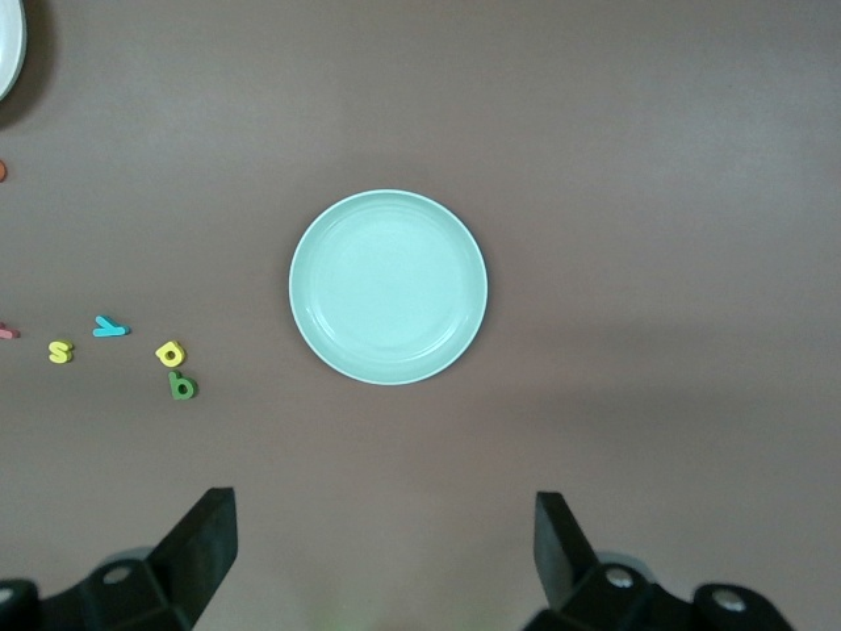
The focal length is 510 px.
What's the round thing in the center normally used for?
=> It's a plate, normally used for serving or holding food.
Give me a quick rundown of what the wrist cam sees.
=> A round mint-green plate sits near the middle of a plain grey-brown surface. Some small colourful letter-shaped pieces are scattered on the left, and part of a white rounded object shows in the top left corner. Two black gripper fingers reach in from the bottom edge.
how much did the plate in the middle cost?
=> Can't tell from the photo.
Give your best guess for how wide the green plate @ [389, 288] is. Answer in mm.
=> 200
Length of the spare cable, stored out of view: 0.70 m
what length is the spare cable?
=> The spare cable is 0.70 m long.
